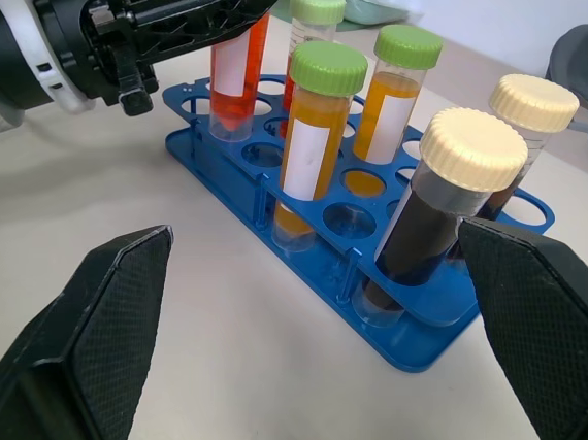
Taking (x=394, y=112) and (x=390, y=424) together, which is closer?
(x=390, y=424)

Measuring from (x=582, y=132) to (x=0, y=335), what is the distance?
53.9 centimetres

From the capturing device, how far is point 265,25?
216mm

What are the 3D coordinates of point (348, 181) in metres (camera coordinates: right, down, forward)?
(0.032, -0.023, 0.245)

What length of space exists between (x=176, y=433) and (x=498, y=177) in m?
0.16

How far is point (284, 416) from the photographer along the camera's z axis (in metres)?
0.18

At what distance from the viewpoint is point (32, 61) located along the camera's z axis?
16.0 cm

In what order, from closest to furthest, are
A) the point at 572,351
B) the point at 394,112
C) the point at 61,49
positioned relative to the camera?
the point at 572,351
the point at 61,49
the point at 394,112

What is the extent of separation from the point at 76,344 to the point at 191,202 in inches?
8.53

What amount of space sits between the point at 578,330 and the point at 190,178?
0.25m

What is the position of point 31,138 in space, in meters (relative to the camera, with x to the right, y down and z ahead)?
(-0.194, -0.060, 0.288)

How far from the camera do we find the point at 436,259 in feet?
0.57

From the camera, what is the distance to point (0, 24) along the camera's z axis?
162 mm

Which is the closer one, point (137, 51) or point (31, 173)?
point (137, 51)

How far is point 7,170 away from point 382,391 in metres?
0.27

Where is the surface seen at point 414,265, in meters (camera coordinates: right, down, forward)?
(0.051, 0.019, 0.178)

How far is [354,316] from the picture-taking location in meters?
0.22

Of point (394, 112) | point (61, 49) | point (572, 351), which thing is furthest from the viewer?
point (394, 112)

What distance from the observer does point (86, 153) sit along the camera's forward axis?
287 millimetres

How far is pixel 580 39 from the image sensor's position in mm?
471

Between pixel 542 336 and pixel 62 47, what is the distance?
193 mm

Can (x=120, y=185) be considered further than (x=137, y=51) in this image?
Yes

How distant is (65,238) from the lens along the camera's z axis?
227 millimetres
